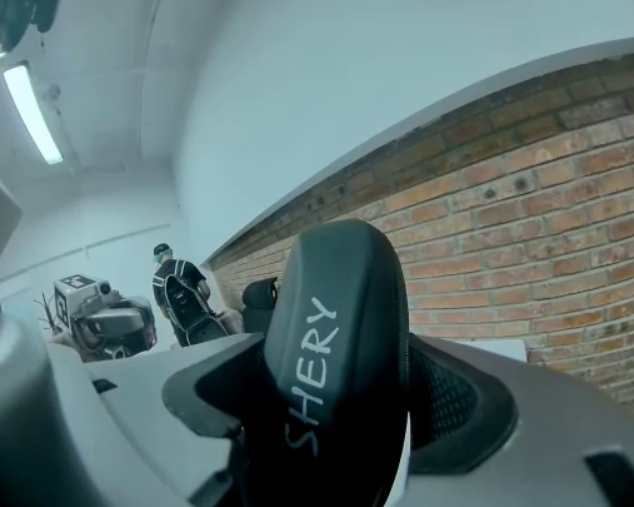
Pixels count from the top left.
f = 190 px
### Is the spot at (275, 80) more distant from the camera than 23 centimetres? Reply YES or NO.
YES

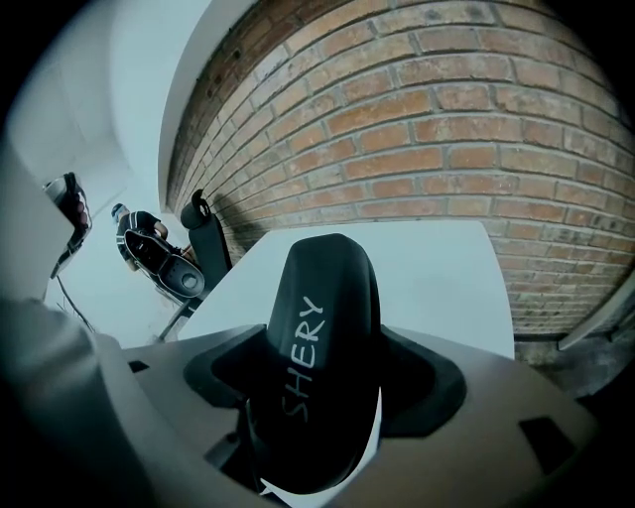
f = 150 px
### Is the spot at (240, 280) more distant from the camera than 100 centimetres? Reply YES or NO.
NO

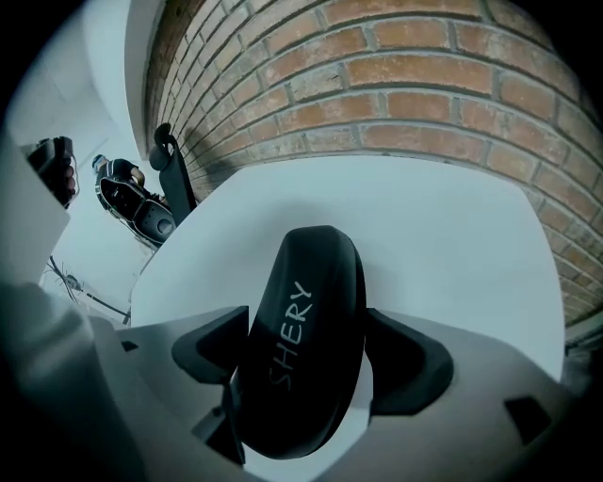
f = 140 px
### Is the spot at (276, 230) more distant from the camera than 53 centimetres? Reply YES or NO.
NO

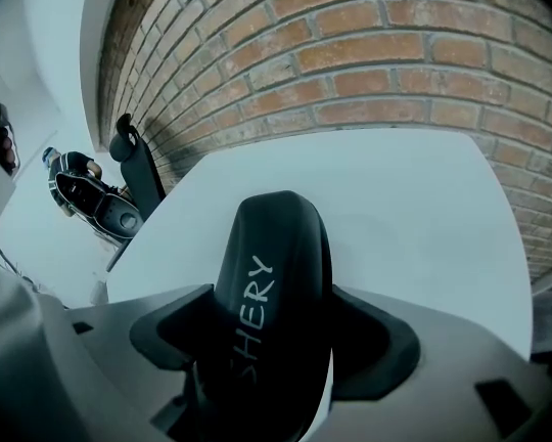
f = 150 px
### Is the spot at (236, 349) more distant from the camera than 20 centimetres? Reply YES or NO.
NO

